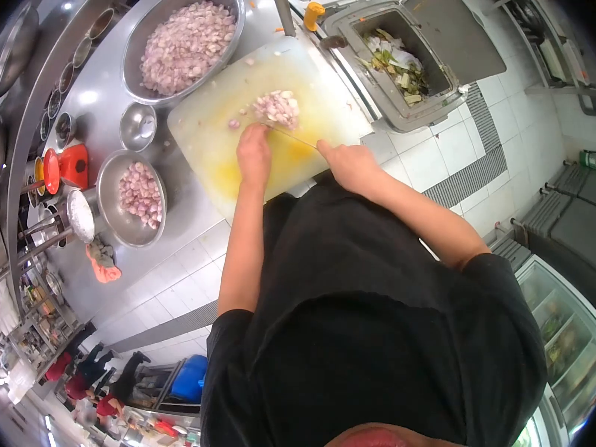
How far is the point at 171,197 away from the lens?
0.62 metres

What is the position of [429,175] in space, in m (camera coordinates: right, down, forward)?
(0.907, -0.335, 1.374)

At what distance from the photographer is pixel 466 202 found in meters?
1.42

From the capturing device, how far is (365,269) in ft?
0.73

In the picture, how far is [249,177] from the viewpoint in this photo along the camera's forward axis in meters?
0.46

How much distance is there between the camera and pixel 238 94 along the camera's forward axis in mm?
472

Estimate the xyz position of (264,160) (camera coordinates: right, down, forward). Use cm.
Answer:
(-6.8, -13.3, 46.4)

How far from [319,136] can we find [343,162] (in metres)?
0.14

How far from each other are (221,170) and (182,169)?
0.14 m

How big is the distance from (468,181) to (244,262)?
5.725ft

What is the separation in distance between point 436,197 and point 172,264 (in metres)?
2.18

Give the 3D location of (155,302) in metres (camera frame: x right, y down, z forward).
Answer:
(-1.481, 0.814, 1.953)

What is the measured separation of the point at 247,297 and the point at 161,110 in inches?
21.20

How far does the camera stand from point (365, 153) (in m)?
0.40

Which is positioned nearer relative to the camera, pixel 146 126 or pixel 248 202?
pixel 248 202

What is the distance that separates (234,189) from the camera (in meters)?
0.56

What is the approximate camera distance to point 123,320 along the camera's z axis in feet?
7.25

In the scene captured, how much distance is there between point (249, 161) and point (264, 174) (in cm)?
4.4

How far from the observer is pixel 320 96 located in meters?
0.48
